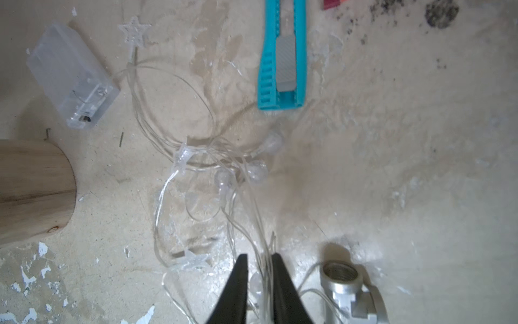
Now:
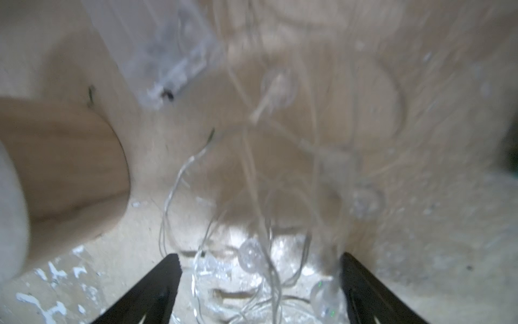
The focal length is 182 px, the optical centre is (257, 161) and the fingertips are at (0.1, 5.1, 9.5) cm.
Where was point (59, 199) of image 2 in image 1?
[19, 188]
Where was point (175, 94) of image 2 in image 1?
[91, 117]
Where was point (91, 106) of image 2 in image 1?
[46, 139]
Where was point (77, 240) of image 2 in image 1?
[34, 222]
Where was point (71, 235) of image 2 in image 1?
[29, 217]
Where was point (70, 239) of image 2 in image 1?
[28, 217]
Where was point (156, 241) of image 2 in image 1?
[97, 222]
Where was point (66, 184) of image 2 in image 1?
[23, 181]
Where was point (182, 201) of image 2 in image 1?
[109, 186]
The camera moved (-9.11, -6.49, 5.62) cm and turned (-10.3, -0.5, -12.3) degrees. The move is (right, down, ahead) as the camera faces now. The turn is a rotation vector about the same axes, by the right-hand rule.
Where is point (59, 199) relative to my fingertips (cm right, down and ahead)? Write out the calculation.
Match in image 1: (19, 188)
Lens distortion: small
With the camera's turn undone = (19, 188) rotated by (10.3, 0.5, 12.3) degrees = (23, 104)
Parallax in y = 104 - 199 = -95 px
Pixels from centre = 104 - 161 = -57 px
Depth = (focal length * move down - pixels from centre * move ahead) / parallax = (182 * (-6.49) - (-57) * 5.62) / (-95) = (-1181.18 - (-320.34)) / (-95) = -860.84 / (-95) = 9.1 cm
Right of the camera = (x - centre x) * depth / focal length = (59 - 257) * 9.1 / 182 = -9.9 cm
Down from the camera = (y - centre y) * depth / focal length = (199 - 161) * 9.1 / 182 = 1.9 cm
From the fingertips = (right, down, depth) - fingertips = (-9.9, 1.9, 9.1) - (0.1, 5.1, 9.5) = (-10.0, -3.2, -0.4) cm
Between the fingers? no
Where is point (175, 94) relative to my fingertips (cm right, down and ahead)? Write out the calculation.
Match in image 1: (91, 117)
Lens distortion: small
With the camera's turn undone = (91, 117) rotated by (10.3, 0.5, 12.3) degrees = (98, 43)
Parallax in x = 98 - 175 = -77 px
Pixels from centre = 98 - 257 = -159 px
Depth = (focal length * move right - pixels from centre * move ahead) / parallax = (182 * (-9.11) - (-159) * 5.62) / (-77) = (-1658.02 - (-893.58)) / (-77) = -764.44 / (-77) = 9.9 cm
Right of the camera ~ -4.5 cm
Down from the camera ~ -3.4 cm
From the fingertips = (right, down, depth) - fingertips = (-4.5, -3.4, 9.9) - (0.1, 5.1, 9.5) = (-4.6, -8.5, 0.4) cm
Between the fingers? no
